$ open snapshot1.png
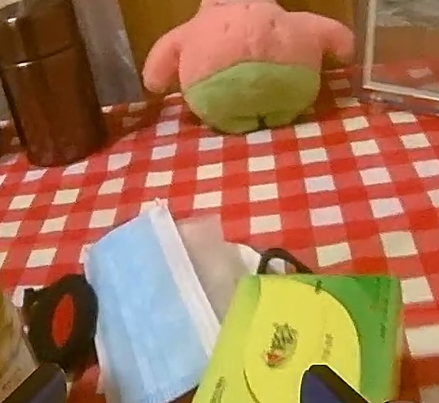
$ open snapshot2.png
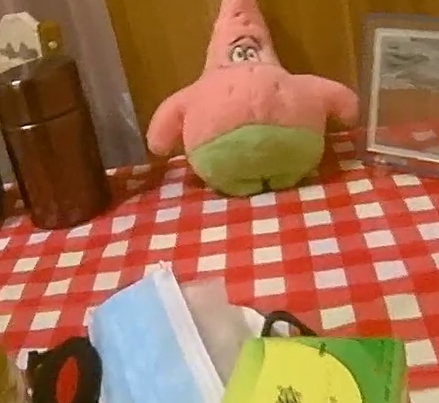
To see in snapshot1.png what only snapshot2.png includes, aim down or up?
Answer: up
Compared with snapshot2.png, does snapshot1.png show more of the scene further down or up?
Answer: down
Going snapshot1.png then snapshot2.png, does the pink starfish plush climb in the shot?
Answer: no
